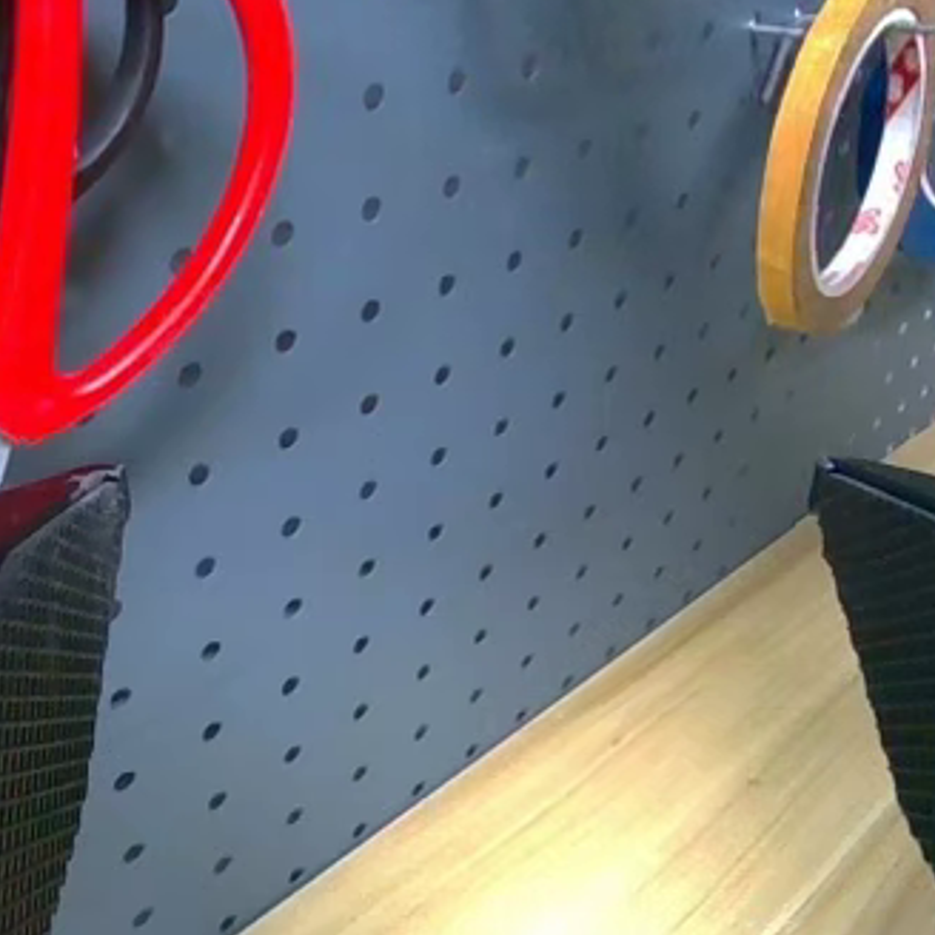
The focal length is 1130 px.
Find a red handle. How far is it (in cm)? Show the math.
Location: (21, 394)
Opposite edges: (11, 136), (277, 170)
Size in pixels = sqrt((277 - 11)^2 + (170 - 136)^2) = 268 px
True size: about 3.7 cm
Distance from the camera = focal length * true size / size in pixels = 1130 * 3.7 / 268 = 15.6 cm
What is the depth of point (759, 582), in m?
0.438
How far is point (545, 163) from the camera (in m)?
0.280
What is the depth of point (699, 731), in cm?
37.1
